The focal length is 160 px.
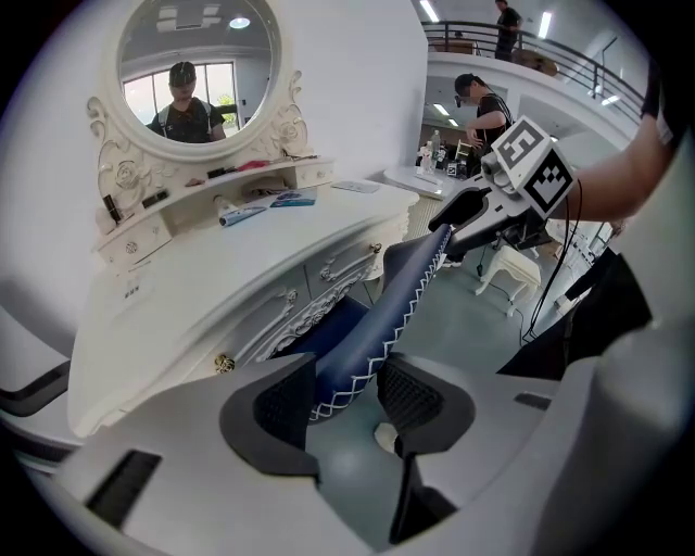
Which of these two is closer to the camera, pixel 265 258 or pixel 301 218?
pixel 265 258

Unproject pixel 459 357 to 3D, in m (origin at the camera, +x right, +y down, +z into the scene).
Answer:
(0.695, 0.507, 0.831)

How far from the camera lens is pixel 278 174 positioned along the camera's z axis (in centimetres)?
48.3

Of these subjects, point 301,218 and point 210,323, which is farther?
point 301,218

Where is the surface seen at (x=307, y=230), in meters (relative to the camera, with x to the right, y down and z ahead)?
(-0.073, -0.084, 0.293)

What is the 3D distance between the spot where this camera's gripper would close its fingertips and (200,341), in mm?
199

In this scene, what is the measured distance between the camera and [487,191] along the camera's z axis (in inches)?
6.55

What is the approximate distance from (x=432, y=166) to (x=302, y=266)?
4.472 feet

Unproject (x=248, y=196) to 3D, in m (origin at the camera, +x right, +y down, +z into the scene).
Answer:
(-0.296, -0.239, 0.418)

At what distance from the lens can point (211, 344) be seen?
0.174m

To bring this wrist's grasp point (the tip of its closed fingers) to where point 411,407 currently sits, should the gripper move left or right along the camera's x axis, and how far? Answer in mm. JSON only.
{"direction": "right", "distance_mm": 22}

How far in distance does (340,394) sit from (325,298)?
0.319m

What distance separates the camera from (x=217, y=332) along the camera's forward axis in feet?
0.587

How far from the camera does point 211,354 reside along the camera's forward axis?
17.7 centimetres

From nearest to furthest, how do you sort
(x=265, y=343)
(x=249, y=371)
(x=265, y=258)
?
(x=249, y=371)
(x=265, y=258)
(x=265, y=343)

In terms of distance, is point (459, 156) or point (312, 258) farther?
point (459, 156)

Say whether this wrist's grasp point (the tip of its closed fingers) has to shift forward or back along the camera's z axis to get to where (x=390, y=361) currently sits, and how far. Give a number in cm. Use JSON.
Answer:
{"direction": "back", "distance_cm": 2.9}

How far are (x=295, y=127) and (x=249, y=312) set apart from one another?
0.616m

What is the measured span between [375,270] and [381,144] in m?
0.919

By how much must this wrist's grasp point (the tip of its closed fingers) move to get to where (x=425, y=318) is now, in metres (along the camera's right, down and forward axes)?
(0.522, 0.239, 0.924)

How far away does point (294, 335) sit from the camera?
1.147 ft

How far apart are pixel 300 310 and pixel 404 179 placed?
0.797 meters

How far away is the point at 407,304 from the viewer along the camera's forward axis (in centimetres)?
10.1

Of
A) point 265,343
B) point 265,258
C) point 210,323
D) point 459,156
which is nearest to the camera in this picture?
point 210,323

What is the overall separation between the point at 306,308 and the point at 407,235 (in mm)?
737

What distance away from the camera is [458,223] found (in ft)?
0.753

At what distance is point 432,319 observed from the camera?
1.026 m
